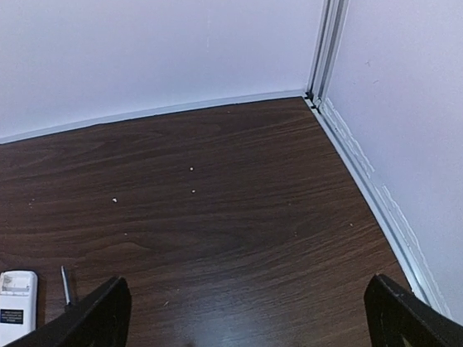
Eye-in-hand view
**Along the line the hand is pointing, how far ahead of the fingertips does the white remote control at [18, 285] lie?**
77 millimeters more.

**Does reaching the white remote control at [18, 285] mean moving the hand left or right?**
Easy: left.

